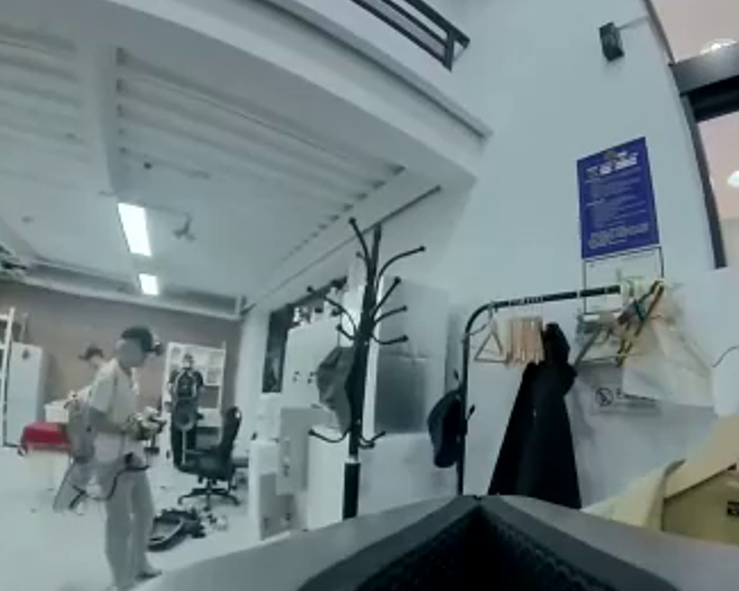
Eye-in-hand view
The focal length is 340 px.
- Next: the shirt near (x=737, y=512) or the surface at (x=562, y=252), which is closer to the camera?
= shirt near (x=737, y=512)
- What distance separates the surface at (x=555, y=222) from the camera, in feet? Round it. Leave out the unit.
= 4
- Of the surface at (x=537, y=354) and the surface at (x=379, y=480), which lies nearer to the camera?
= surface at (x=537, y=354)
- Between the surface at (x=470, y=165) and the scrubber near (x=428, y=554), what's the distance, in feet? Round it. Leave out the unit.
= Not in the image
